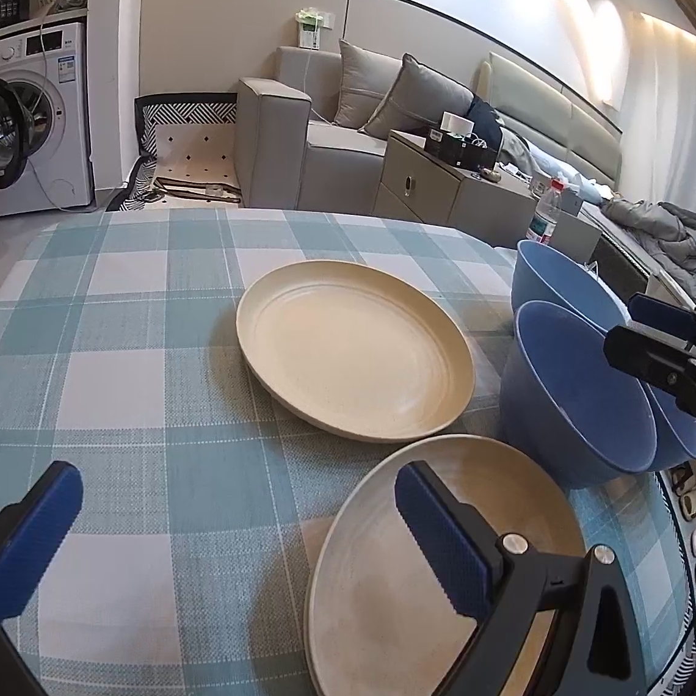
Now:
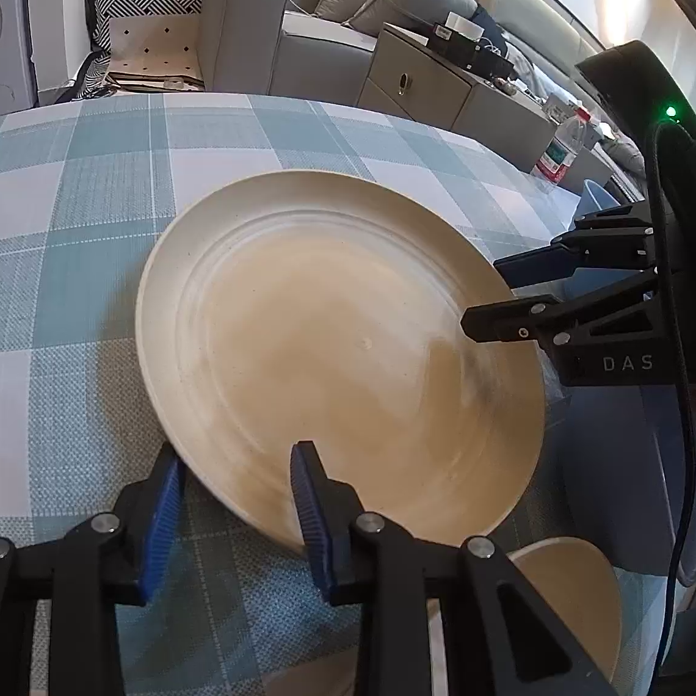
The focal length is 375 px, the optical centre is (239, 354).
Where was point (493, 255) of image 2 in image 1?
[453, 307]
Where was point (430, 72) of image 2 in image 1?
[428, 172]
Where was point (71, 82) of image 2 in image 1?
[125, 183]
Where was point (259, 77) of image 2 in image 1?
[289, 187]
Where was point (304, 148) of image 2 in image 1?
[321, 248]
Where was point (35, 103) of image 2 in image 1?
[91, 200]
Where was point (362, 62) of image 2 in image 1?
[376, 167]
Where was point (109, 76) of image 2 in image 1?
[157, 180]
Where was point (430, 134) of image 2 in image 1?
[417, 229]
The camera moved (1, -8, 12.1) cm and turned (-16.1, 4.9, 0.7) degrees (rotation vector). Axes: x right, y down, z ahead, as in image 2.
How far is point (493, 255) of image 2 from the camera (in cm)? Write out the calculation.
Match in image 1: (453, 307)
Lens distortion: too large to triangulate
Depth by eye ≈ 23.1 cm
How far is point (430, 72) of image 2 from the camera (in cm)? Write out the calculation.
Match in image 1: (428, 172)
Lens distortion: too large to triangulate
Depth by eye ≈ 56.6 cm
